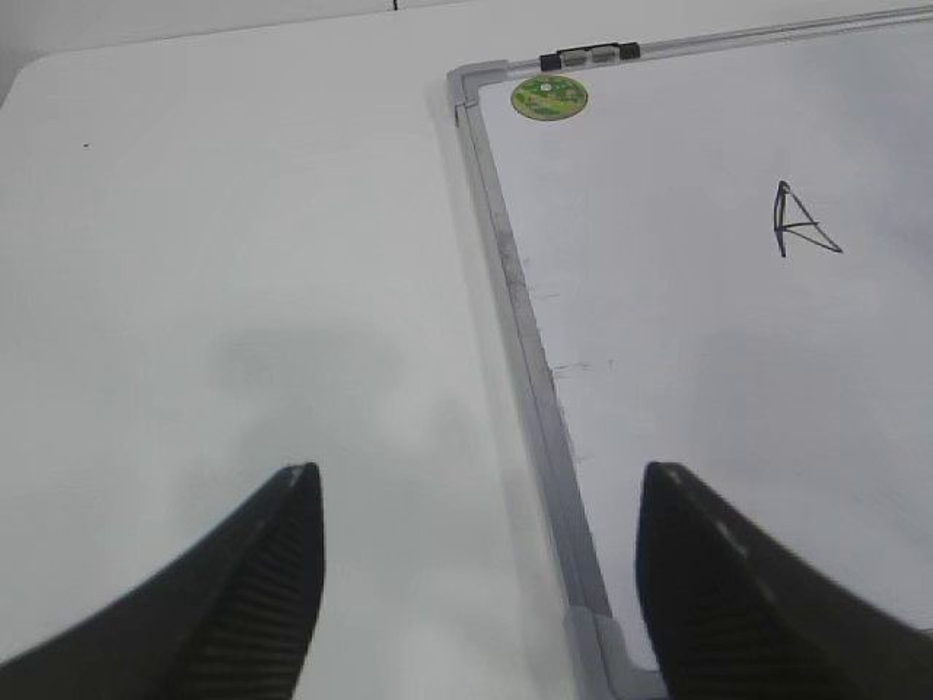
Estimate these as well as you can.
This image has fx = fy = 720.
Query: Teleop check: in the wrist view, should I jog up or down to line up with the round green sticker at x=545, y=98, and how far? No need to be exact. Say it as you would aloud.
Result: Forty millimetres up.
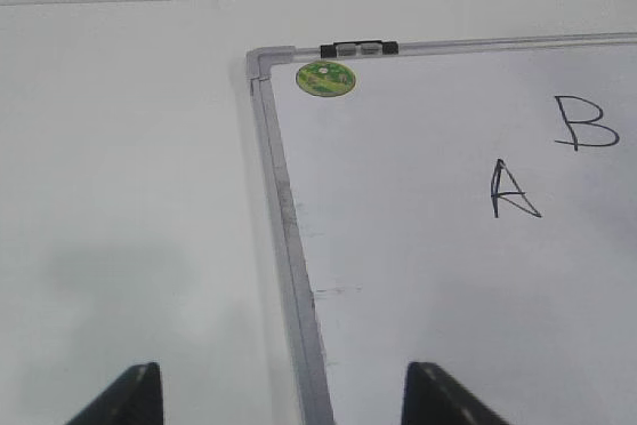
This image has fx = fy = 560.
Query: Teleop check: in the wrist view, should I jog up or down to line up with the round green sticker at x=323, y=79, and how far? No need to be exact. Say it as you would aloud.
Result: Thirty-nine millimetres up.
